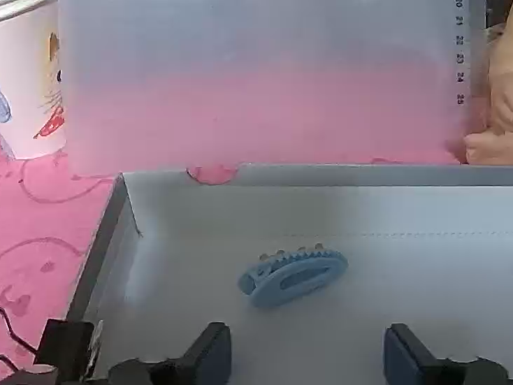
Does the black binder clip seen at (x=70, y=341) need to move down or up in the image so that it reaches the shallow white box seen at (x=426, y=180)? Up
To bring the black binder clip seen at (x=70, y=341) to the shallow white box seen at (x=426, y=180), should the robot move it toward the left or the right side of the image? Right
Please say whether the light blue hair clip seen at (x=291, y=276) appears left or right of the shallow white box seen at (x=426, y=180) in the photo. Left
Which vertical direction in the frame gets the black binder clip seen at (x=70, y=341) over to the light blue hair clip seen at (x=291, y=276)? Up
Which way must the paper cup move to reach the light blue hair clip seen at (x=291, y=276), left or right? Right
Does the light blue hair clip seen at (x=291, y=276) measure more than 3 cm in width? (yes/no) No
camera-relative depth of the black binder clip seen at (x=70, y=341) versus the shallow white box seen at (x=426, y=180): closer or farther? Closer
